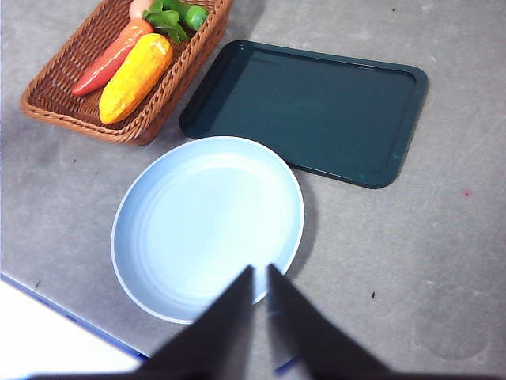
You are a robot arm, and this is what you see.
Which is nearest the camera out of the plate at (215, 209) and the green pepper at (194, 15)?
the plate
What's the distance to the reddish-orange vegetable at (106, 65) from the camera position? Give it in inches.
around 19 in
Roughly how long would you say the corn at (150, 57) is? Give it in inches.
around 5 in
